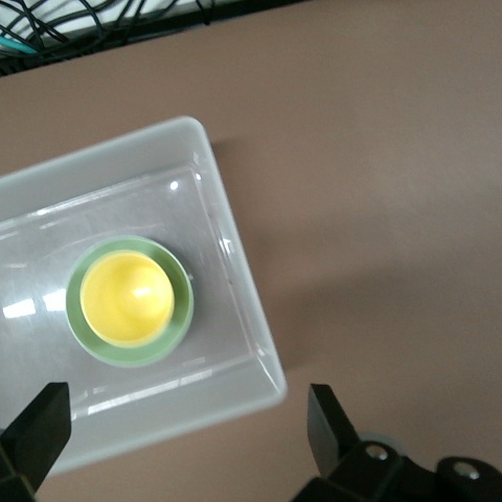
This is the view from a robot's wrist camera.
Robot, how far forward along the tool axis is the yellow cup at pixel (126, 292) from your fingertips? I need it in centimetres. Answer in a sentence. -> Along the tool axis, the yellow cup at pixel (126, 292) sits beyond the tool tip by 20cm.
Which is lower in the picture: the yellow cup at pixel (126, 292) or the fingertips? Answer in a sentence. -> In the picture, the fingertips appear lower than the yellow cup at pixel (126, 292).
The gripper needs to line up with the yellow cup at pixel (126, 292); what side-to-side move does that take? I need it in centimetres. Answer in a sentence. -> Centering the tool tip on the yellow cup at pixel (126, 292) calls for a sideways translation of 7cm left.
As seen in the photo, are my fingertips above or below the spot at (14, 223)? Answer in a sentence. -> The fingertips appear below the spot at (14, 223) in the photo.
